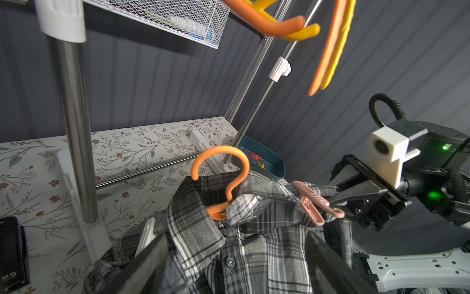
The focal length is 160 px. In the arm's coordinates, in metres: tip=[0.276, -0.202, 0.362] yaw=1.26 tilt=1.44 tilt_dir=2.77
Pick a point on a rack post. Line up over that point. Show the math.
Rack post: at (76, 127)
Where the gripper would land: below the picture
Error right in the picture ≈ -0.164 m
Error up in the picture ≈ 0.113 m
Picture right, in the arm's axes = (cos(yaw), sin(yaw)) = (cos(1.26), sin(1.26)) = (0.306, 0.952)
Picture up, in the arm's axes = (-sin(yaw), cos(yaw)) = (-0.952, 0.306)
Move = error right · picture right + error up · picture up = -0.164 · (0.306, 0.952) + 0.113 · (-0.952, 0.306) = (-0.158, -0.122) m
Target = tip + move = (0.276, -0.202) + (-0.158, -0.122) = (0.118, -0.324) m
Distance to move = √((-0.158)² + (-0.122)²) = 0.200 m
Lined up already (within 0.02 m)? 0.200 ≥ 0.02, so no
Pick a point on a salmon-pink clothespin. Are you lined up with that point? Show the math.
Salmon-pink clothespin: at (312, 200)
Where the gripper would land: below the picture
Error right in the picture ≈ 0.112 m
Error up in the picture ≈ 0.078 m
Picture right, in the arm's axes = (cos(yaw), sin(yaw)) = (cos(1.26), sin(1.26)) = (0.306, 0.952)
Picture up, in the arm's axes = (-sin(yaw), cos(yaw)) = (-0.952, 0.306)
Move = error right · picture right + error up · picture up = 0.112 · (0.306, 0.952) + 0.078 · (-0.952, 0.306) = (-0.040, 0.130) m
Target = tip + move = (0.276, -0.202) + (-0.040, 0.130) = (0.236, -0.072) m
Distance to move = √((-0.040)² + 0.130²) = 0.136 m
Lined up (within 0.02 m)? 0.136 ≥ 0.02, so no
